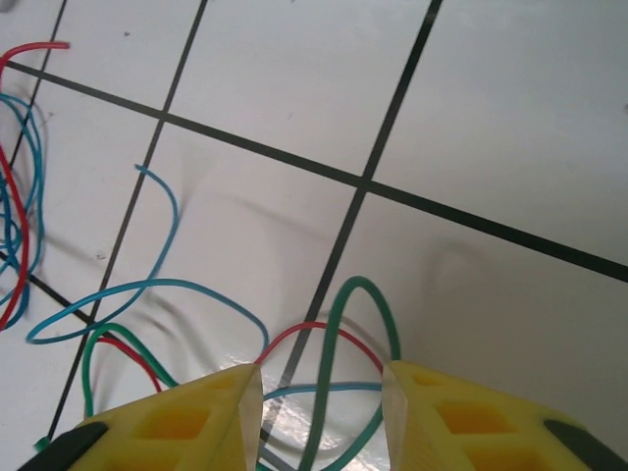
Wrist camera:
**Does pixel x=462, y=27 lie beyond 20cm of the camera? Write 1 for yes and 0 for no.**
0

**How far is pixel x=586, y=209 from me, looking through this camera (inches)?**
4.0in

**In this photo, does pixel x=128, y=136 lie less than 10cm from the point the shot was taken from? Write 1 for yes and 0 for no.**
0

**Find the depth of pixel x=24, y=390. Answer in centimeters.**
19.2cm

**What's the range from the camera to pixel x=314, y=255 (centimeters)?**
13.4cm

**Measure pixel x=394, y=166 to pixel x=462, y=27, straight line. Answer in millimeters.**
48mm

